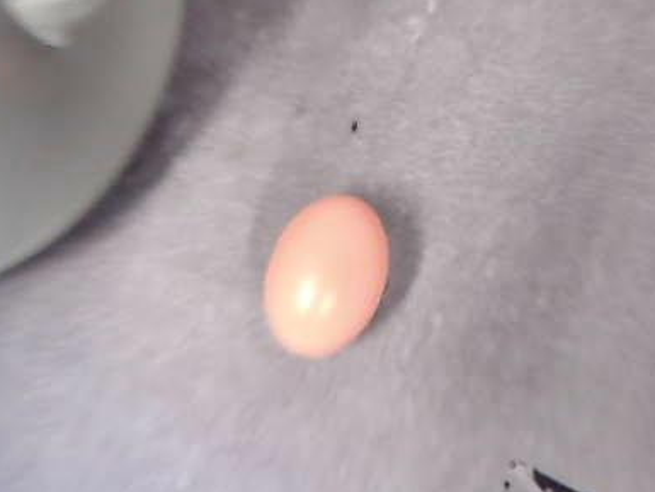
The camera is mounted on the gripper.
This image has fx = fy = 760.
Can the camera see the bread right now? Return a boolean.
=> false
Where in the image can you see a grey table?
=> x=569, y=165
Work out how long the egg is. Tell me briefly.
=> The length of the egg is about 6 cm.
